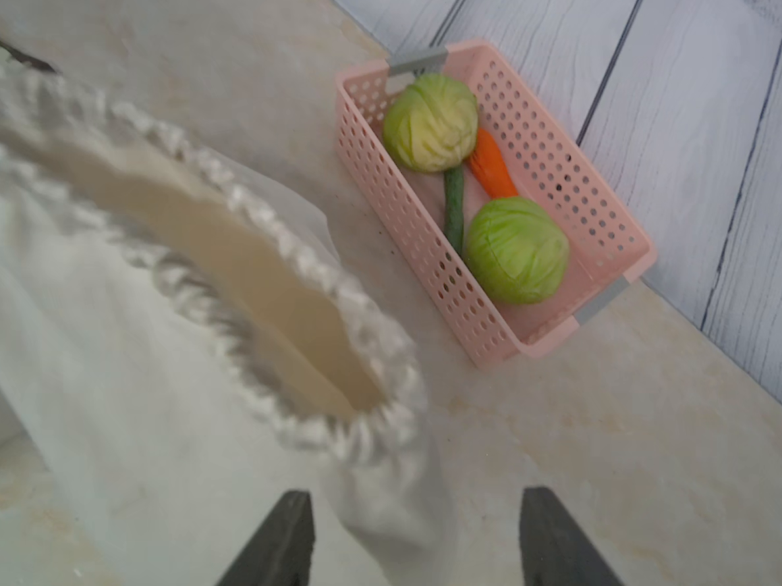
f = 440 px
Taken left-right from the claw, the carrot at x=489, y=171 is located 7.6 cm right.
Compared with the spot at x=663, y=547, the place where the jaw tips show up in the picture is higher.
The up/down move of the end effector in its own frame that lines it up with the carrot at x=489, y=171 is 5.7 cm down.
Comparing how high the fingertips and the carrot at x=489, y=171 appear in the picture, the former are lower.
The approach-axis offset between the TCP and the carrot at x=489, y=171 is 39.4 cm.
